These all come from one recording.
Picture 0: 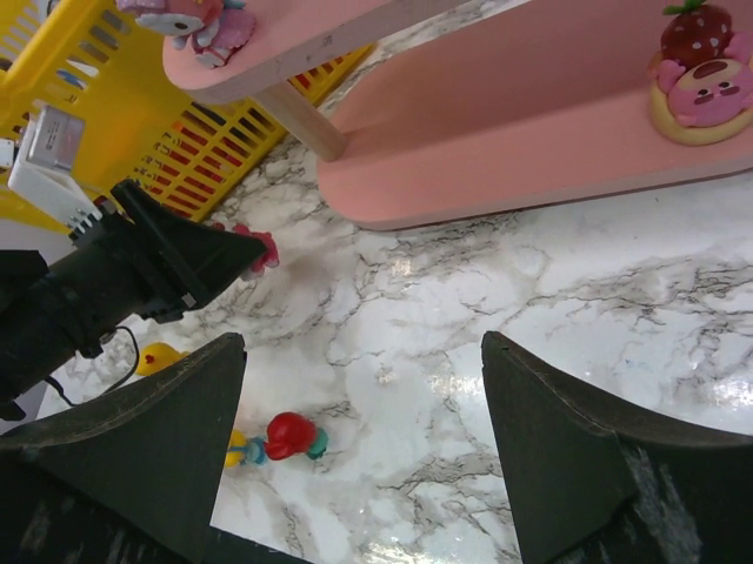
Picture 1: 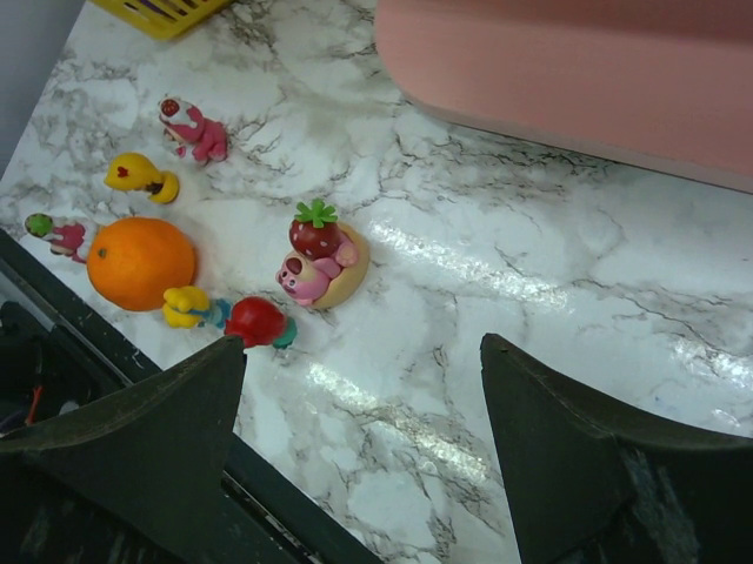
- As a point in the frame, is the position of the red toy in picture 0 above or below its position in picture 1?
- Below.
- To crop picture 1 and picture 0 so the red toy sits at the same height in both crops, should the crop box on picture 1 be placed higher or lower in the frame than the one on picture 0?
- Higher.
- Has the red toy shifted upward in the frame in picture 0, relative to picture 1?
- No.
